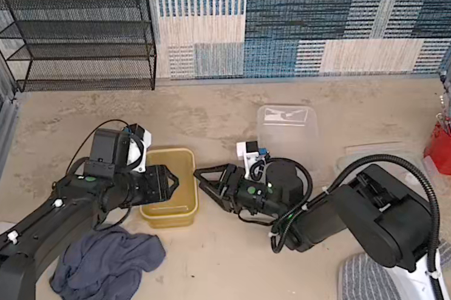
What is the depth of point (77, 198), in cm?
62.3
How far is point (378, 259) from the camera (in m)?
0.616
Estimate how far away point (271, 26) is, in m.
1.147
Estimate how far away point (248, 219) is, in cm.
91.5
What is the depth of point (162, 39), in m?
1.167
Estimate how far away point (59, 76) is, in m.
1.243
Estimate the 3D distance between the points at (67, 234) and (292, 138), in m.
0.662
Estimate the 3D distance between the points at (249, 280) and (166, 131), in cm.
42.5
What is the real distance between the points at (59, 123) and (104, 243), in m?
0.402
